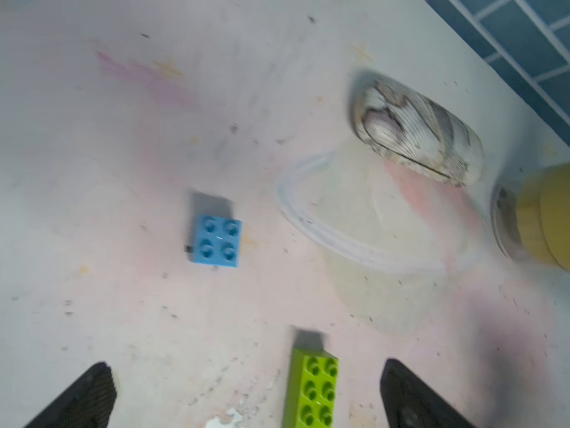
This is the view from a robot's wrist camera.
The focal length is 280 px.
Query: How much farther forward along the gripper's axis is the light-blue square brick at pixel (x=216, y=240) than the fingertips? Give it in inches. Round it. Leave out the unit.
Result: 4
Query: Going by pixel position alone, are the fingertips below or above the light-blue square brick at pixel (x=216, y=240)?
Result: below
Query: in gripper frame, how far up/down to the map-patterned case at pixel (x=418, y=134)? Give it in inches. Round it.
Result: up: 1
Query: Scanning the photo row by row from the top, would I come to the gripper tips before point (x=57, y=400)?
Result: yes
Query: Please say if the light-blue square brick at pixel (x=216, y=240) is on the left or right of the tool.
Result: left
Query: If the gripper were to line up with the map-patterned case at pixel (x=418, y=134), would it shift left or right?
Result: right
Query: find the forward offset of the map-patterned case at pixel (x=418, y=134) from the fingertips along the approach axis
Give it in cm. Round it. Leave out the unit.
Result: 19
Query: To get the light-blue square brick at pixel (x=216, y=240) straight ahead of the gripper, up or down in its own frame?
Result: down
